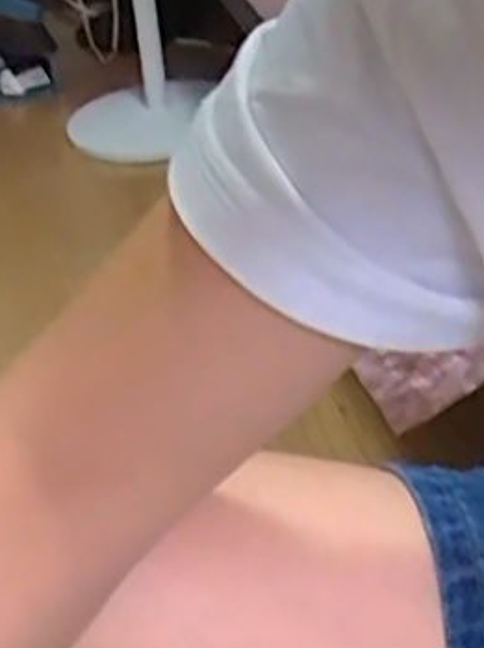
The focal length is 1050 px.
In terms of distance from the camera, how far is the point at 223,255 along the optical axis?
0.26m

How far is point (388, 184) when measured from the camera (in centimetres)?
24.2

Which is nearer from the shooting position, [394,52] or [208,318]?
[394,52]

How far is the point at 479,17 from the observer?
20.6 centimetres

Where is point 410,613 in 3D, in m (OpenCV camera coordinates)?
(0.060, 0.103, 0.389)

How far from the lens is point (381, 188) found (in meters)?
0.24

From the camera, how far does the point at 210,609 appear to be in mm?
375

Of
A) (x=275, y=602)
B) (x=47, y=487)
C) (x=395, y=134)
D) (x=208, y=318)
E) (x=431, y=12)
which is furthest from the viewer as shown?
(x=275, y=602)

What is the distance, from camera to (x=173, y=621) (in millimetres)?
372

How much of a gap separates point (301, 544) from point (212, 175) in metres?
0.18

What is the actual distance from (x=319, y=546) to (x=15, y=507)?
0.13m

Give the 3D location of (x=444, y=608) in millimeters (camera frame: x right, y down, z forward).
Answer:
(73, 102, 393)

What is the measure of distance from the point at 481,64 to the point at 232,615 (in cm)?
23.1

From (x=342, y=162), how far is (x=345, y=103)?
14mm

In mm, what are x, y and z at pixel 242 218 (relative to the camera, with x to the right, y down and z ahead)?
(0, -26, 255)

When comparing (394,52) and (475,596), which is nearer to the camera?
(394,52)

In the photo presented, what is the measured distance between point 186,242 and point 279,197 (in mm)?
44

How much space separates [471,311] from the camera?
0.27 metres

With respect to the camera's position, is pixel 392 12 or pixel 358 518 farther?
pixel 358 518

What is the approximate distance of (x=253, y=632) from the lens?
1.229ft

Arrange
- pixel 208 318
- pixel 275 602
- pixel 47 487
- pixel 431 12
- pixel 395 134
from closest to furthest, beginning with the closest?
pixel 431 12, pixel 395 134, pixel 208 318, pixel 47 487, pixel 275 602

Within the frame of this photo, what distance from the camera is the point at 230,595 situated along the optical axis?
1.243ft
